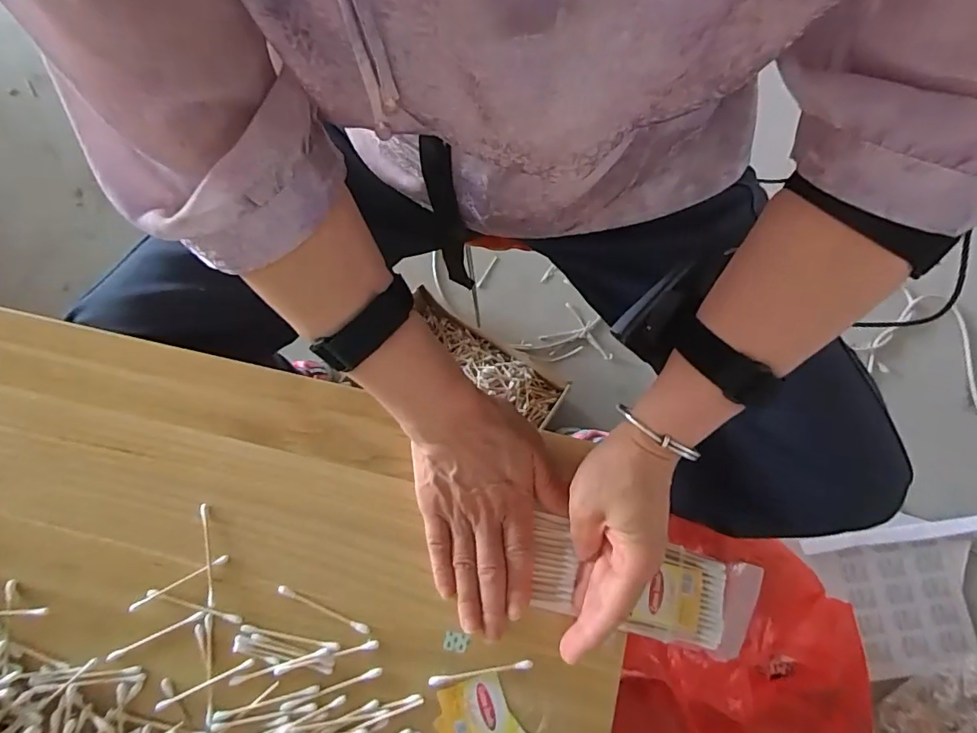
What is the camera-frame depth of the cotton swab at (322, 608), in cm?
36.6
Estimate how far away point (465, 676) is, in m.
0.357
